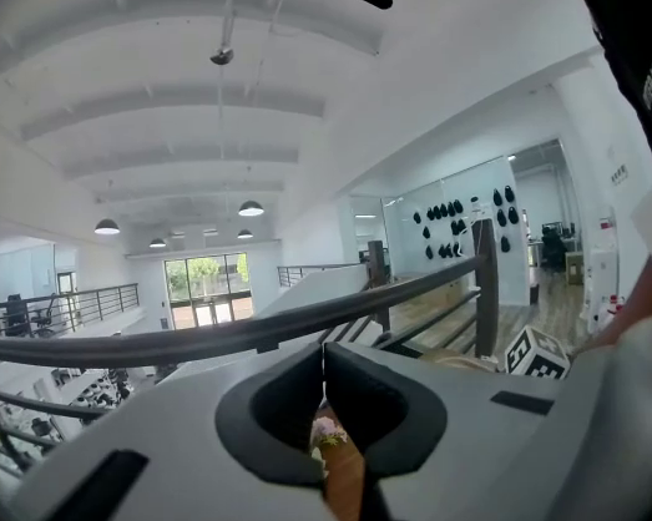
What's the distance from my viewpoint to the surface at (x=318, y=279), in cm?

about 197.5 cm

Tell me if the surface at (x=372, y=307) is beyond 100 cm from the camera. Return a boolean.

false

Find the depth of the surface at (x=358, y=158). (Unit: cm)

about 218.5 cm

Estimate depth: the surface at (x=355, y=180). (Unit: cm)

about 239.2 cm

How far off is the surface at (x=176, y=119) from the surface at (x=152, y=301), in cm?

about 595.4 cm

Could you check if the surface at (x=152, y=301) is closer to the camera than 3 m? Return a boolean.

false

